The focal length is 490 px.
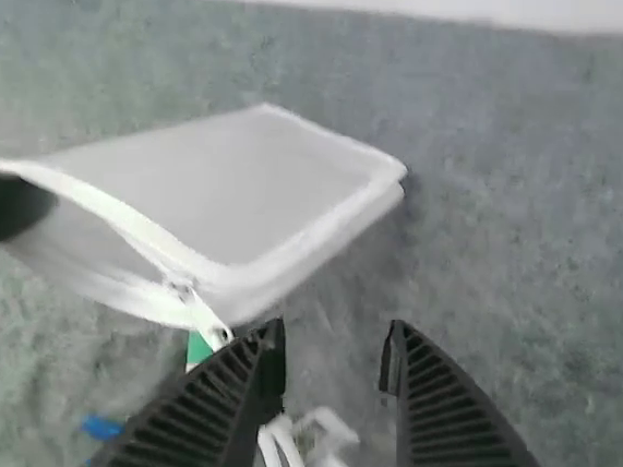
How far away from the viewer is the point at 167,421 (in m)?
0.087

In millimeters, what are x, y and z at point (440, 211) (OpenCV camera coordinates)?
(81, -14, 308)

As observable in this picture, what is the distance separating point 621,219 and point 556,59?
13.9 centimetres

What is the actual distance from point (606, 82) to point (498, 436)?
341 millimetres

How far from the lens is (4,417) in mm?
285

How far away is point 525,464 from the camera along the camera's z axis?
7.9 cm

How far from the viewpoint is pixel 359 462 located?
24.7 cm

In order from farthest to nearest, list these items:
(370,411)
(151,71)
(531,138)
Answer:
(151,71)
(531,138)
(370,411)

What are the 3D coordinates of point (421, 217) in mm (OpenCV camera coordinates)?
(69, -10, 307)

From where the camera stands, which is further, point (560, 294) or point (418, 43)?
point (418, 43)

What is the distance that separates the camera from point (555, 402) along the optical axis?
0.806 feet

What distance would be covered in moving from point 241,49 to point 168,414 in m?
0.371

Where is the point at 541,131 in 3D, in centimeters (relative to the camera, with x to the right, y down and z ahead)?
(15.4, -6.8, 32.7)

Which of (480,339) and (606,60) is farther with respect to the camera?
(606,60)

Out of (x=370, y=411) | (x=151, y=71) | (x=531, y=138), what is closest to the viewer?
(x=370, y=411)

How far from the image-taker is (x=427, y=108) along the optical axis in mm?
351

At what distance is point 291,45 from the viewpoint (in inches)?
15.96

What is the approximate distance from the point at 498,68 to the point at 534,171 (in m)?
0.095

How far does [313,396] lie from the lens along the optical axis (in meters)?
0.265

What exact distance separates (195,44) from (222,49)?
1.01 inches

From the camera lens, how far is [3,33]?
0.476 meters

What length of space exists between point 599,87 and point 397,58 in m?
0.144

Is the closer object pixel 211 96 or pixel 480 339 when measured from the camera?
pixel 480 339
